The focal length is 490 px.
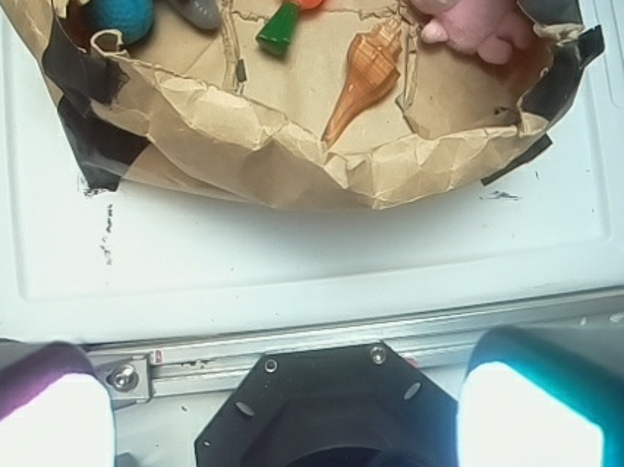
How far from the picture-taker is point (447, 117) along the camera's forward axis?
0.284 metres

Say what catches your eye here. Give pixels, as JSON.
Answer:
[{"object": "paper-lined basket", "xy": [265, 160]}, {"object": "shell", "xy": [362, 75]}, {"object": "blue ball", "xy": [123, 5]}, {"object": "white table", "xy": [308, 253]}]

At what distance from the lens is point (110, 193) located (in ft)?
0.918

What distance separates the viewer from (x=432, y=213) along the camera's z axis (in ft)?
0.970

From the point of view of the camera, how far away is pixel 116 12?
249 mm
